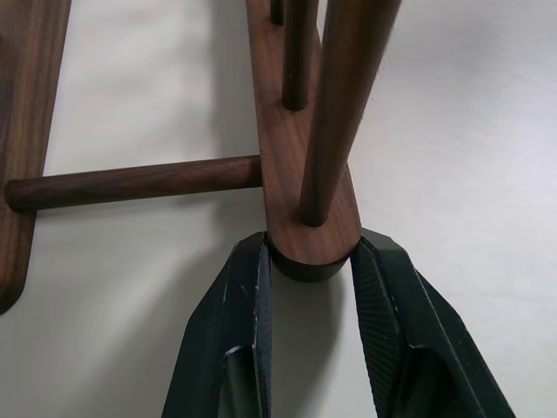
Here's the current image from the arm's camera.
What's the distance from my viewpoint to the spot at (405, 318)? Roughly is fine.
62 millimeters

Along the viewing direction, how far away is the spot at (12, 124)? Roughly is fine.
120 millimeters

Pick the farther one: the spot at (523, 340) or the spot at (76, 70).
the spot at (76, 70)

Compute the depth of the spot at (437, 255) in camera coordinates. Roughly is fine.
119 millimeters

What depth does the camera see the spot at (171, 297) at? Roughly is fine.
110 millimeters

